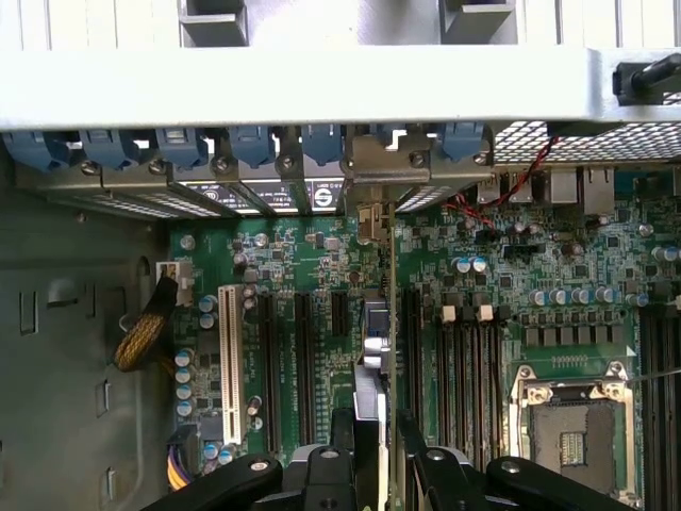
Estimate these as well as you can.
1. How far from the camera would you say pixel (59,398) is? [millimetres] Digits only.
148
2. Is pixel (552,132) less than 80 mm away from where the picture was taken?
nope
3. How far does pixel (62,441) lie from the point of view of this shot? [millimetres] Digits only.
149
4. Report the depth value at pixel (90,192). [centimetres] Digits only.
13.3
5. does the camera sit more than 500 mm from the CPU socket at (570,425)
nope
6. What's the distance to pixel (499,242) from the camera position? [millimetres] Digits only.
244
